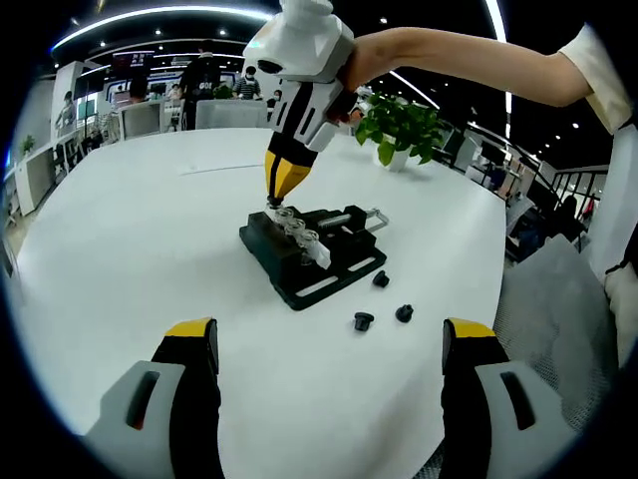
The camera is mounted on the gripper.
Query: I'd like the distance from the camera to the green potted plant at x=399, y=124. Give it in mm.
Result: 677
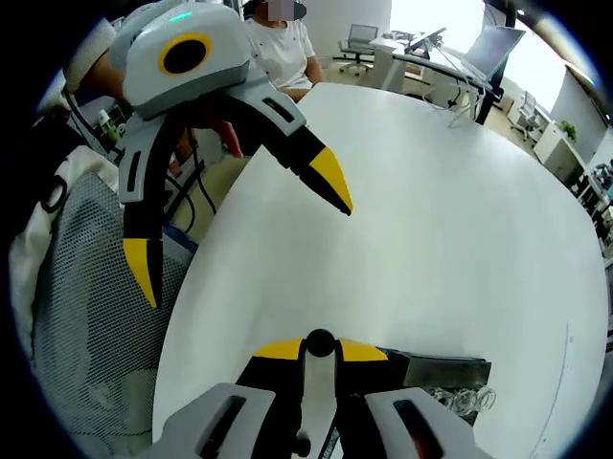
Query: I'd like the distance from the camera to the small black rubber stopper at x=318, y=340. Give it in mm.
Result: 114
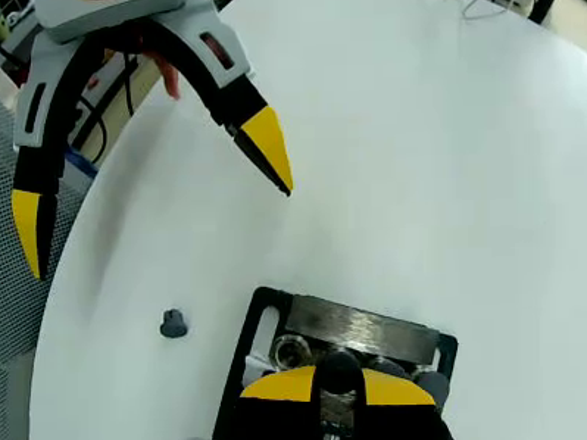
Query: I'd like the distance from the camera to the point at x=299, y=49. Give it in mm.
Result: 290
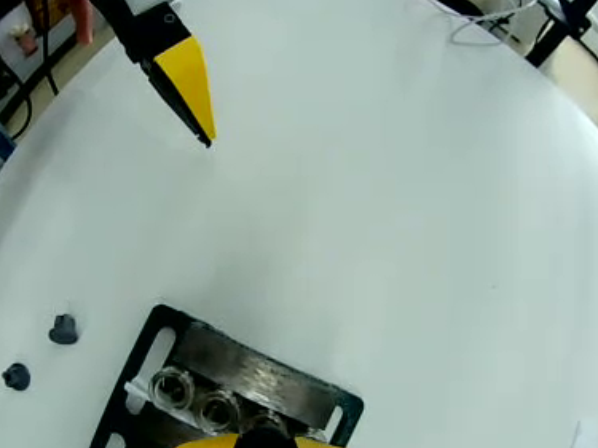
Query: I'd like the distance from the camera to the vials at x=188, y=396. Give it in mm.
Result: 124
